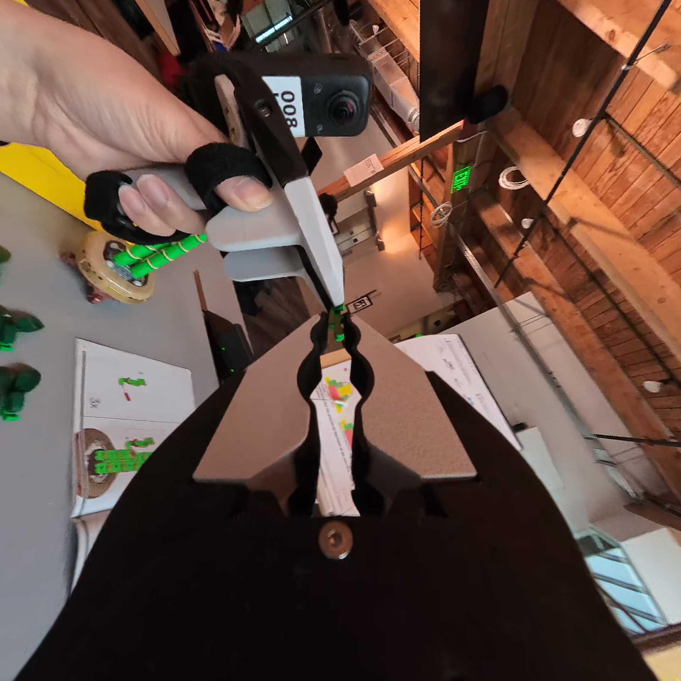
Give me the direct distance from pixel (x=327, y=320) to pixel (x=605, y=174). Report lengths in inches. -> ~146.1 inches
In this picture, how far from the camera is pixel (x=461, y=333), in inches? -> Pixel (x=461, y=333) sits about 183.5 inches away.
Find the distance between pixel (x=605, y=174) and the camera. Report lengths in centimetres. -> The camera is 256.5 centimetres from pixel (x=605, y=174).
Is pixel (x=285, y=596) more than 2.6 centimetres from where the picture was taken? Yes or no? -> yes
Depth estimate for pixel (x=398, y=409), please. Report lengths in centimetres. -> Approximately 8.1 centimetres.
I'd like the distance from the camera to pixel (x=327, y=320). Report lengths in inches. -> Around 5.5 inches.
